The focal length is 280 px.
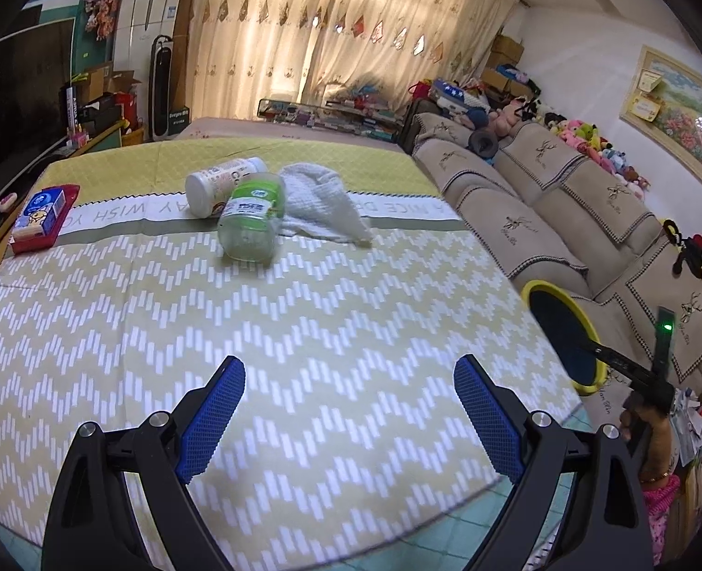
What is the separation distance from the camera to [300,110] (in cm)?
215.7

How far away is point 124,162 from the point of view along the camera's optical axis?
263 millimetres

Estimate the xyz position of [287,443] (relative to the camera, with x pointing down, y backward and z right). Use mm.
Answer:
(93, -148, -37)

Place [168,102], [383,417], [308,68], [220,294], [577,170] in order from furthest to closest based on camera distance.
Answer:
[308,68] > [168,102] > [577,170] > [220,294] > [383,417]

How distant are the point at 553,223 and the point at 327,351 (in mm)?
1760

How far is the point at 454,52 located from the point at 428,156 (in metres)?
1.488

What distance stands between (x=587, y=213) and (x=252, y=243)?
5.793ft

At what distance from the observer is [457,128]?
1.862 meters

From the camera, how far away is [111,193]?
238mm

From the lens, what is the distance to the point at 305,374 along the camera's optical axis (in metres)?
0.182

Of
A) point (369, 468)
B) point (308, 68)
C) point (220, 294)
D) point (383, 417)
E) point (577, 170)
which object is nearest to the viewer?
point (369, 468)

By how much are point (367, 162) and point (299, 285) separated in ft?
0.868

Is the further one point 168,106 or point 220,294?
point 168,106

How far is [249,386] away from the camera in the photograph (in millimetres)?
165

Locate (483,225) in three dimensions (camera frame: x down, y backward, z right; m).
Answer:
(-0.286, -1.250, 0.640)

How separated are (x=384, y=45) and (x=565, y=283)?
2513 millimetres

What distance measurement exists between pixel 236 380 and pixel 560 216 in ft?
6.079

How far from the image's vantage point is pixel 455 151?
1.663 metres

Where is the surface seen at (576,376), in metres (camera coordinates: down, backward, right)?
(0.178, -0.409, 0.445)

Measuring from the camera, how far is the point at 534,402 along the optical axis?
0.693 ft

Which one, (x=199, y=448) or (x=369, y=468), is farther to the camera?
(x=369, y=468)

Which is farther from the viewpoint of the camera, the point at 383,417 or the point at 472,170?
the point at 472,170

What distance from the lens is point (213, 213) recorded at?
24.8 cm
